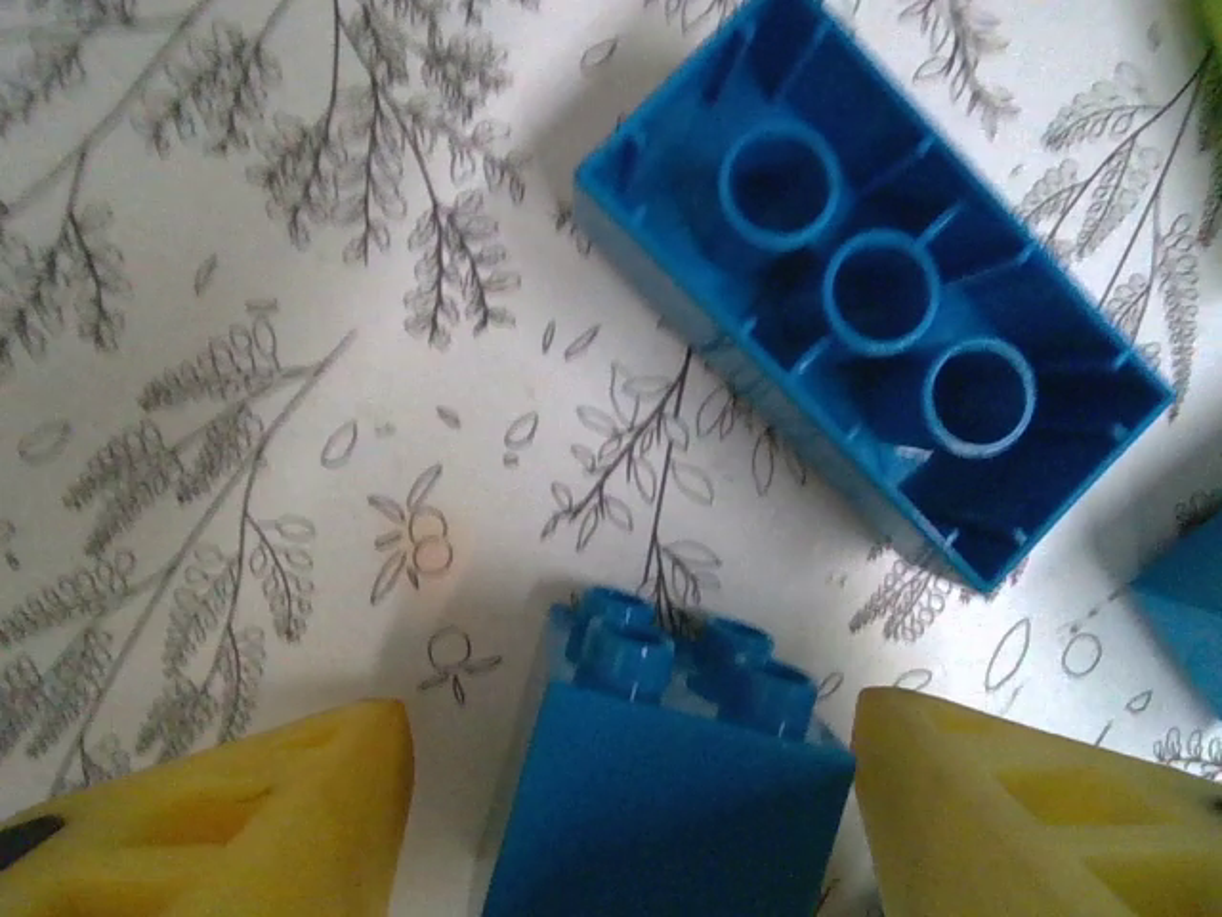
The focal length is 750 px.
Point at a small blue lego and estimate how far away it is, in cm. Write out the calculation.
Position in the image: (684, 782)
Edge pixels: (526, 748), (840, 812)
Apparent span = sqrt((840 - 526)**2 + (812 - 748)**2) = 320 px
Actual span ~ 3.1 cm
Distance from the camera = focal length * actual span / apparent span = 750 * 3.1 / 320 = 7.3 cm
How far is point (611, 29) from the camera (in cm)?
9.7
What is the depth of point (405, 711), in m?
0.092
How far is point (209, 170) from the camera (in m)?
0.094
